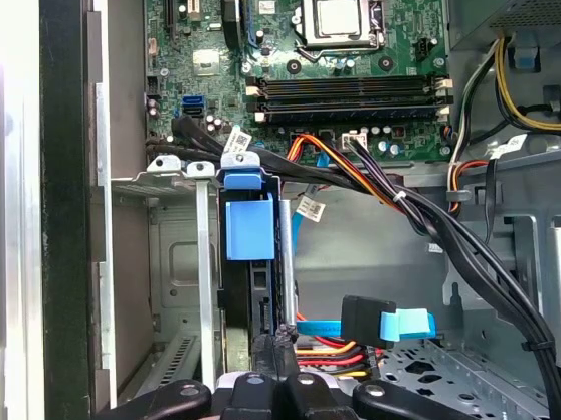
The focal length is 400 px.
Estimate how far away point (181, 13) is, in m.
0.32
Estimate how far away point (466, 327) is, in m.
0.31
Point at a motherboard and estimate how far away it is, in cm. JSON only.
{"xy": [283, 45], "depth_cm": 32.2}
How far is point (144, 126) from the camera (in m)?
0.31
